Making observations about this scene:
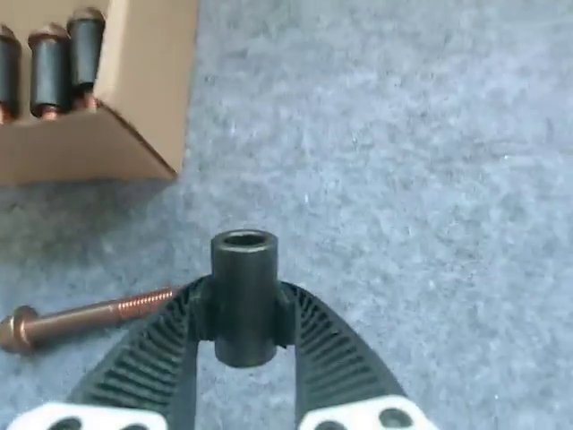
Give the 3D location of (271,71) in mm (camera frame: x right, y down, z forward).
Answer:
(-5, -66, 194)

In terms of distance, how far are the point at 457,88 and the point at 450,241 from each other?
0.070m

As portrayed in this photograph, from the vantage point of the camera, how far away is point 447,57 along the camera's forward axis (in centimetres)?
18.8

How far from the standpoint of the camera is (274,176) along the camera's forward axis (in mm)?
180

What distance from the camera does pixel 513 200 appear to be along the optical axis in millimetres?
169

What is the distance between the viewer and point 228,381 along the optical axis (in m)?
0.160

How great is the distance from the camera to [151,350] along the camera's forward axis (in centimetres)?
9.2

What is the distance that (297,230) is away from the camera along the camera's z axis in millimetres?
173

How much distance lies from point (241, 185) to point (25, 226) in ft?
0.326

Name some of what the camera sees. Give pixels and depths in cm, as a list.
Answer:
- short black cylindrical sleeve [243, 304]: 11.0 cm

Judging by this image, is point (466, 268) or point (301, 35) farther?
point (301, 35)

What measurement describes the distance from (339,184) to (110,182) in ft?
0.340

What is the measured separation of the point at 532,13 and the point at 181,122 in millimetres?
170

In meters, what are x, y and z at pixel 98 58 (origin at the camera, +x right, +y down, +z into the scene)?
(-0.082, -0.067, 0.183)

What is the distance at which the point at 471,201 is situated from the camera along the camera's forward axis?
6.72 inches

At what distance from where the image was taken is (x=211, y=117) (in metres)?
0.191

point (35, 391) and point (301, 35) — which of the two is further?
point (301, 35)

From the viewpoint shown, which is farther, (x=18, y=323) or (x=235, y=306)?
(x=18, y=323)
